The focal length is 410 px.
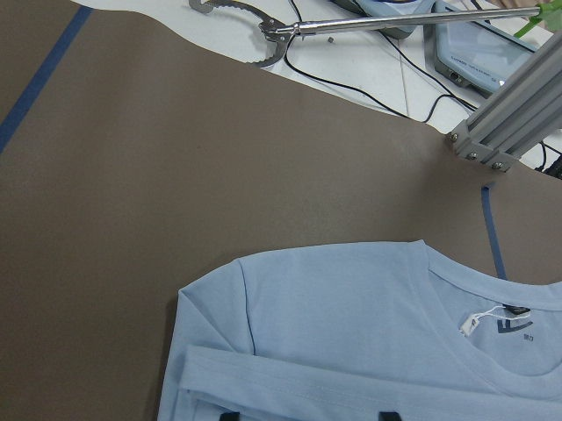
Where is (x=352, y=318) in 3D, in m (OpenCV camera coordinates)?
(0.049, 0.073, 0.280)

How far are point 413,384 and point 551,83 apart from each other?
0.27 metres

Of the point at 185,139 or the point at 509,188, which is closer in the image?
the point at 185,139

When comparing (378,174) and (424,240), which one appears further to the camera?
(378,174)

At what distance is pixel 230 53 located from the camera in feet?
1.80

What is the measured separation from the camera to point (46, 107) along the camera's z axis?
28.4cm

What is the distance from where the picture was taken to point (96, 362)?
21.4 cm

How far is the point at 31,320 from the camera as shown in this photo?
0.21 metres

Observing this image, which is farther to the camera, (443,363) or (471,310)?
(471,310)

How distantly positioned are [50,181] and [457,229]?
0.32 m

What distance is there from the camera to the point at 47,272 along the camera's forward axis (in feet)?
0.75

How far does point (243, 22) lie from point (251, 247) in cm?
43.4

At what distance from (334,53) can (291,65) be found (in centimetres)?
9.5

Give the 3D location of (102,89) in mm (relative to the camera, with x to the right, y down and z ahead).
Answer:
(-135, -93, 308)

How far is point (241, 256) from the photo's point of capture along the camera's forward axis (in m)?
0.28

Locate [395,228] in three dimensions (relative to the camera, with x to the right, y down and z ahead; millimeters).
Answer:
(95, 13, 340)

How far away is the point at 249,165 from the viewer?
320 mm

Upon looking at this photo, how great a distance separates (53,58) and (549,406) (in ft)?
1.49

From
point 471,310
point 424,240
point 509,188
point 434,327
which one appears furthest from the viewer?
point 509,188

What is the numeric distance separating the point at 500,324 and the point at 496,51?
65.6cm

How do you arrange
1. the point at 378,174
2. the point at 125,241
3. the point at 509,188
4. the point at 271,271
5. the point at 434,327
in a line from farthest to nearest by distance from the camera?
the point at 509,188
the point at 378,174
the point at 434,327
the point at 271,271
the point at 125,241

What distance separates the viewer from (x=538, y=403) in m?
0.30

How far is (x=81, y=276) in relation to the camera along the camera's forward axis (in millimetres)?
234
